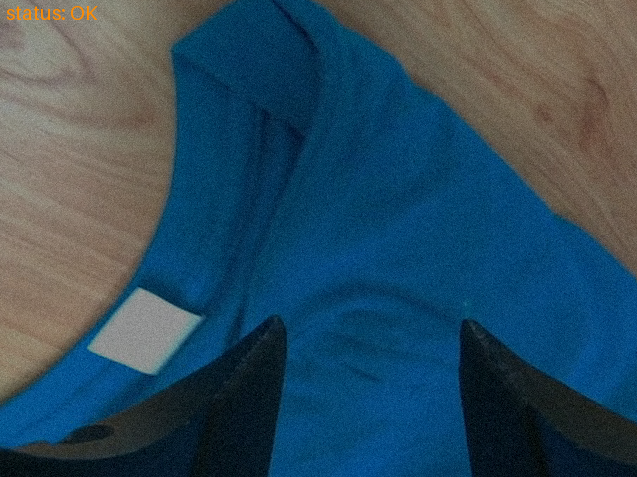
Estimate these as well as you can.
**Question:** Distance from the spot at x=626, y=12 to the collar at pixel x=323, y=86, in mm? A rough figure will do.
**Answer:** 110 mm

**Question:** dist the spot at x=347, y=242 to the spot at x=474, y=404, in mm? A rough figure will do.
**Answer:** 70 mm

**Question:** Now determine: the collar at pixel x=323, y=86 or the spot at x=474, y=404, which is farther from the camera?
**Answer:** the collar at pixel x=323, y=86

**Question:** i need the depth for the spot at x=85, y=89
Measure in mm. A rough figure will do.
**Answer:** 147 mm

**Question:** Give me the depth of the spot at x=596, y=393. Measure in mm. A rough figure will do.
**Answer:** 235 mm

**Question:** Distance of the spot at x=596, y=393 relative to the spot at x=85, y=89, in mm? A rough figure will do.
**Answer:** 233 mm

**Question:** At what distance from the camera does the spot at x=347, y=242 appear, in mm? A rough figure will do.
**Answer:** 172 mm

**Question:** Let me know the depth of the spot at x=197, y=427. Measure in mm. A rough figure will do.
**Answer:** 79 mm

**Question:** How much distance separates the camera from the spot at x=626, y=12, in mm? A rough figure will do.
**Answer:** 172 mm

